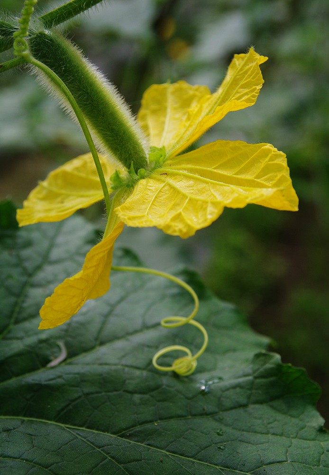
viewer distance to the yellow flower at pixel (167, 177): 8.5 inches
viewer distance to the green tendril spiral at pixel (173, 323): 10.2 inches
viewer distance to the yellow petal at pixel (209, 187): 8.0 inches
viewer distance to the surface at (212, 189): 7.9 inches
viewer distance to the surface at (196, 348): 9.9 inches
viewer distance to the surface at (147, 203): 8.1 inches
